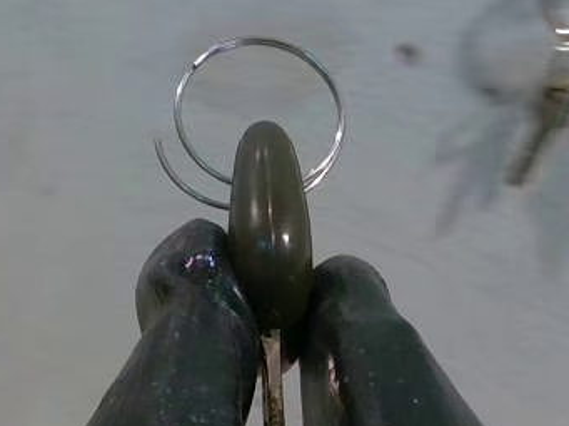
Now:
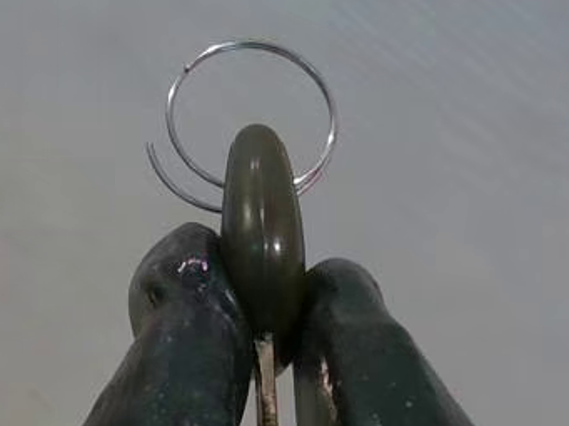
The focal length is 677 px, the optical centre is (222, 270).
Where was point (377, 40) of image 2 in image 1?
hidden
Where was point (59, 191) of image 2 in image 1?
out of view
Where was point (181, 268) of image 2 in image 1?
on the gripper
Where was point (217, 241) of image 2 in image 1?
on the gripper
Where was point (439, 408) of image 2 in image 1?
on the gripper
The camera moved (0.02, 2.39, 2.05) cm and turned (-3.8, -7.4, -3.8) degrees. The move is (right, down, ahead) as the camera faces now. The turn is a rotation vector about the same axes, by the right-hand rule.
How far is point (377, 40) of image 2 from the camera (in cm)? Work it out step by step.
In image 1: hidden, so can't triangulate
Estimated depth: about 26.8 cm
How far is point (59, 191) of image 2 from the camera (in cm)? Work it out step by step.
In image 1: out of view, so can't triangulate
Estimated depth: about 42.2 cm
